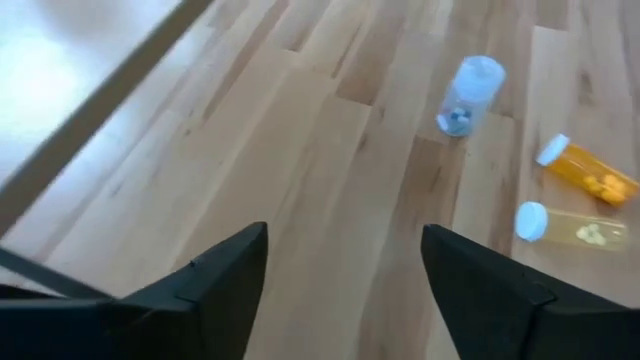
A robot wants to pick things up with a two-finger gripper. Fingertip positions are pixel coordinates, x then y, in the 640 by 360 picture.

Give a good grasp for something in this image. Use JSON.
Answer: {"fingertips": [[436, 86], [500, 113]]}

